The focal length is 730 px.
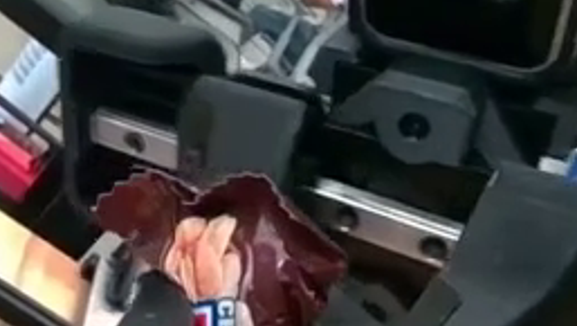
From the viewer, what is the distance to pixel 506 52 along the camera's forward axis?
0.156 metres

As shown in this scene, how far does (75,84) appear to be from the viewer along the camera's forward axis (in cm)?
18.4

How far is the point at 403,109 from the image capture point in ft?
0.506

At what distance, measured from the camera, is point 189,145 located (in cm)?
16.2

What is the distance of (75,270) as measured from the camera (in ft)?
2.222

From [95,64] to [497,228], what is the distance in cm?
10.5

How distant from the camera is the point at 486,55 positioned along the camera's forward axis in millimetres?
158

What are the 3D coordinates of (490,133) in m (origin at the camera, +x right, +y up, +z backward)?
(0.040, 0.006, -0.158)

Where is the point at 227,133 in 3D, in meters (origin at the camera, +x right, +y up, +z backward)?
(-0.014, 0.006, -0.155)

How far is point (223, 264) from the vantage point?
0.297ft

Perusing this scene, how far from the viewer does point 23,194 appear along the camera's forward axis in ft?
4.816

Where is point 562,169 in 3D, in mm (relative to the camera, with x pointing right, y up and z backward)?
(56, -2, -162)

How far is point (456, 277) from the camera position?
130 mm

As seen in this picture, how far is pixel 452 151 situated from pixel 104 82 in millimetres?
88
